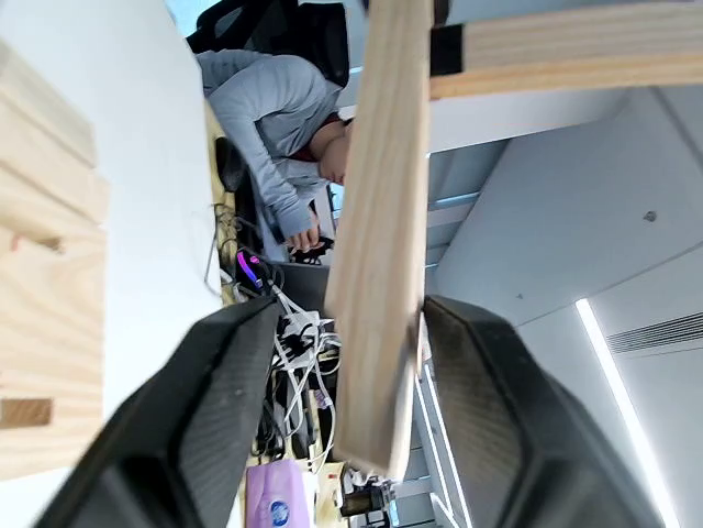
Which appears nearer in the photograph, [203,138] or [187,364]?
[187,364]

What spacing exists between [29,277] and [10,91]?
0.116m

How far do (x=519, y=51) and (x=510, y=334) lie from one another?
0.102 m

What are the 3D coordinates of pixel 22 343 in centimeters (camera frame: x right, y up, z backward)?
(-14.4, -2.7, -14.5)

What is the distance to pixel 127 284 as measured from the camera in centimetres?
26.7

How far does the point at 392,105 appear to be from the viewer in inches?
4.36

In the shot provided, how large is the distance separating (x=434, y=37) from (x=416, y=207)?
68 mm

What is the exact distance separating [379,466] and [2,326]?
0.165m

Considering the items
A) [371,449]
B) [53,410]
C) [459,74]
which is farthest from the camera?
[53,410]

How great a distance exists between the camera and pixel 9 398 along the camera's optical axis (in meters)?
0.134

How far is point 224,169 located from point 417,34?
0.547 metres

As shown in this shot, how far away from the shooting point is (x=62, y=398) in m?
0.158

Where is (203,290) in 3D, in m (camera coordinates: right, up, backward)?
(-0.181, -0.010, -0.408)

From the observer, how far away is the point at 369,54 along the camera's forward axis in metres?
0.118

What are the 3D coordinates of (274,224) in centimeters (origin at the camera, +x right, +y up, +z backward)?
(-19.9, 14.9, -85.3)

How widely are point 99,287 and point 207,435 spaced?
0.621ft

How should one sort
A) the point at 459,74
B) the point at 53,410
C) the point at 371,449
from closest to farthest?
the point at 371,449
the point at 459,74
the point at 53,410

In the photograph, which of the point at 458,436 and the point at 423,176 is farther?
the point at 423,176

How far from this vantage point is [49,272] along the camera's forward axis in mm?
167

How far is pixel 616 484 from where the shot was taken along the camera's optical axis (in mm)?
46

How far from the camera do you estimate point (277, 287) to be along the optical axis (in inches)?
23.81

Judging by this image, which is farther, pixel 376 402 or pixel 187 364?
pixel 376 402

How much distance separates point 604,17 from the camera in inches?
4.08
